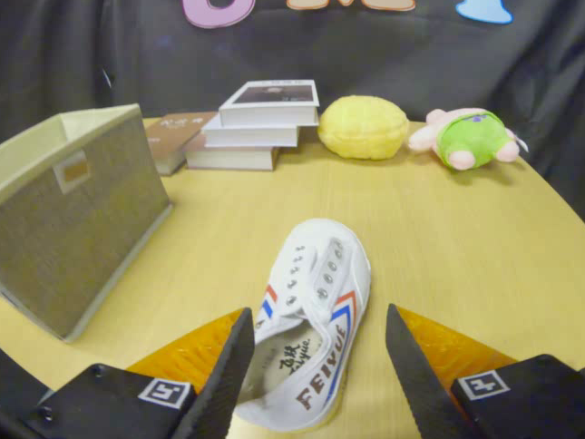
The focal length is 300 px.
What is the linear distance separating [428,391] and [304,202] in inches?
14.91

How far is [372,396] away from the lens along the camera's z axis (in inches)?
8.02

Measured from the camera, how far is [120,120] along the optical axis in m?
0.295

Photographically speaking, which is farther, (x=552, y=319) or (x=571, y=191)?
(x=571, y=191)

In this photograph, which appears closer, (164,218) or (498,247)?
(498,247)

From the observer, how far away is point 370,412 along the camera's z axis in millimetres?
191

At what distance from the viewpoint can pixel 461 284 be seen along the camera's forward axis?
0.291 metres

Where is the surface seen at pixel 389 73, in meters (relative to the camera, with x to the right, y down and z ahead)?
(0.286, -0.507, 0.763)

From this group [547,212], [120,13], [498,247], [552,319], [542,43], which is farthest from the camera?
[120,13]

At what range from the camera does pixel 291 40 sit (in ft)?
2.552

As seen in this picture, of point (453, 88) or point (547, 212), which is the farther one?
point (453, 88)

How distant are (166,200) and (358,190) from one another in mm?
306

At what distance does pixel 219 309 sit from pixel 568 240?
1.661 feet

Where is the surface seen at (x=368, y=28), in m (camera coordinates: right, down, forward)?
(0.212, -0.647, 0.687)

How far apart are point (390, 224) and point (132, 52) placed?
119.3 cm

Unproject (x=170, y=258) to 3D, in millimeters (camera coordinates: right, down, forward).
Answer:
(-158, 60, 361)

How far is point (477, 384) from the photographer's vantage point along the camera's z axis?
6.2cm

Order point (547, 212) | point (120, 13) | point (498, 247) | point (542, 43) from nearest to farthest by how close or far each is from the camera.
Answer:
point (498, 247), point (547, 212), point (542, 43), point (120, 13)

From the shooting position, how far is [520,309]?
0.248 metres

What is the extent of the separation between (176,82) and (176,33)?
8.95 inches

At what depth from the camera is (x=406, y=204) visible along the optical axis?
0.421m

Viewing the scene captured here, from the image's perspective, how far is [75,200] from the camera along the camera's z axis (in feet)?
0.824

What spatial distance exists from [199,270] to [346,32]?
84.8 cm
